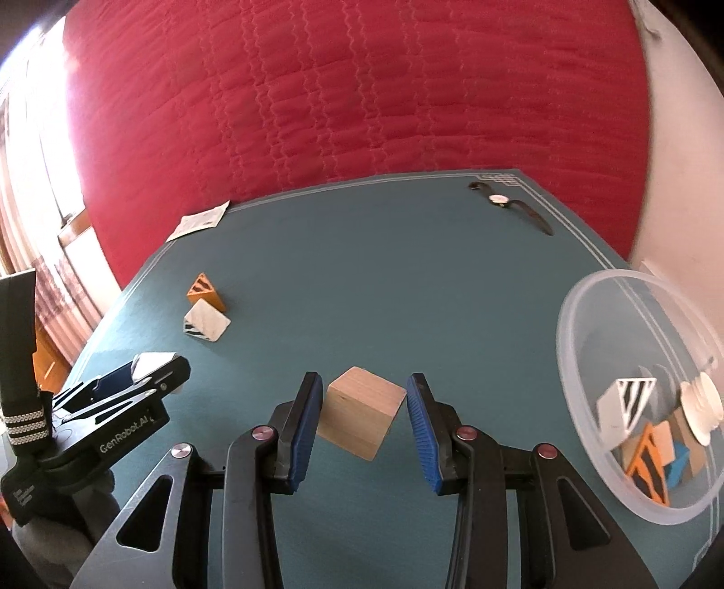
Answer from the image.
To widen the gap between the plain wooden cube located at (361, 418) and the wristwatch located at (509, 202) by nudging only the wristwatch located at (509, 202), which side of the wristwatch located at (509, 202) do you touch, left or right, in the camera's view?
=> left
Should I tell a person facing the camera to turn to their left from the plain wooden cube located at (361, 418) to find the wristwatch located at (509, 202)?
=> yes
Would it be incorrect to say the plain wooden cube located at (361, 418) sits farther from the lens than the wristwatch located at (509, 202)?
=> yes
